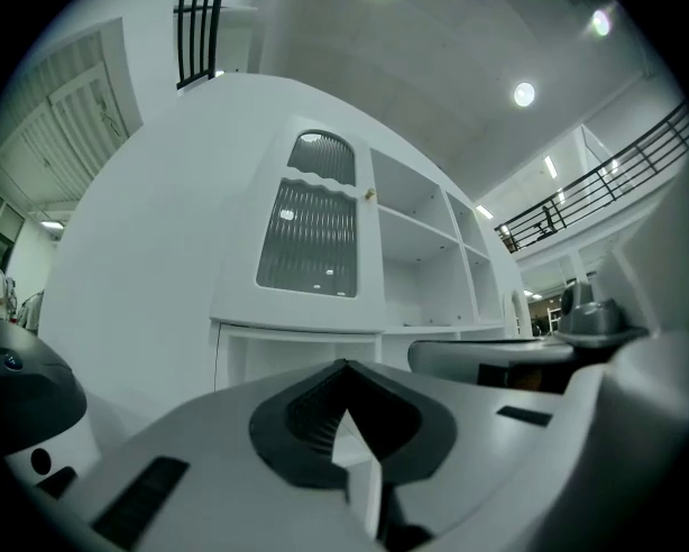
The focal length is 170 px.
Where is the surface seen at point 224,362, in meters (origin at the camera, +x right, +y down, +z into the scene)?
(-0.179, 0.131, 0.205)

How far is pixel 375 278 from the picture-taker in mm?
330

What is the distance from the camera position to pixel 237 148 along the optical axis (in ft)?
1.94

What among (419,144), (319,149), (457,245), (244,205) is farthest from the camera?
(419,144)

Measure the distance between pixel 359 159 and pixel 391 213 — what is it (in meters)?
0.19

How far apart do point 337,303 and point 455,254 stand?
1.733 feet

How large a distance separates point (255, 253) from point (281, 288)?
7.3 cm

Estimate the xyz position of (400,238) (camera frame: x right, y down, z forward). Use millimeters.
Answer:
(189, -128, 551)

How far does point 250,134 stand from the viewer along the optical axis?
0.65 meters

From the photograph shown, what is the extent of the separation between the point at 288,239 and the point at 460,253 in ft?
1.91

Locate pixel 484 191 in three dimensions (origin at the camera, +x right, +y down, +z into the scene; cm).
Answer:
(336.2, -204.2, 312.7)

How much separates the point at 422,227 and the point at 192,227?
74.5 cm

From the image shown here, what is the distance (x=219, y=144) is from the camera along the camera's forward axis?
56.4 centimetres

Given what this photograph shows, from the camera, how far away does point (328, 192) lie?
14.16 inches

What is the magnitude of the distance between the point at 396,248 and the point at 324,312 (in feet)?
1.46

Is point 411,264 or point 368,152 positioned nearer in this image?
point 368,152

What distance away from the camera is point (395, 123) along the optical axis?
2.86 meters

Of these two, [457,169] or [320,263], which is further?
[457,169]

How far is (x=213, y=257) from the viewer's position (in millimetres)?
440

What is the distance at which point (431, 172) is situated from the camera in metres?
1.28

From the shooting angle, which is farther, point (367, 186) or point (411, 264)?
point (411, 264)

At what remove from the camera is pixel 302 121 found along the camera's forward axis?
420 millimetres

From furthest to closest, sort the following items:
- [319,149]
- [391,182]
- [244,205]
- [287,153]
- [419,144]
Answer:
[419,144] → [391,182] → [319,149] → [287,153] → [244,205]
